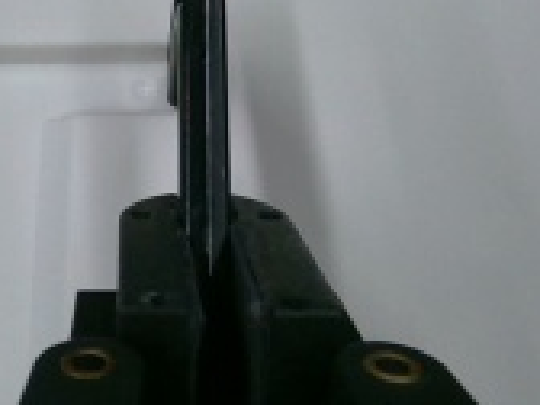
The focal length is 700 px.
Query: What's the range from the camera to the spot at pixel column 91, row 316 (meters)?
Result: Around 0.083 meters.
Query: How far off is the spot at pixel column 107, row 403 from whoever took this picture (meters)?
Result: About 0.063 meters from the camera.
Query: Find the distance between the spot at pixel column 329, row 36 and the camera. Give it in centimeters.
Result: The camera is 15.4 centimeters from the spot at pixel column 329, row 36.
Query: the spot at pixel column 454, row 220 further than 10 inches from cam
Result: No.
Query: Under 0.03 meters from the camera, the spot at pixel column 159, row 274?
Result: No.
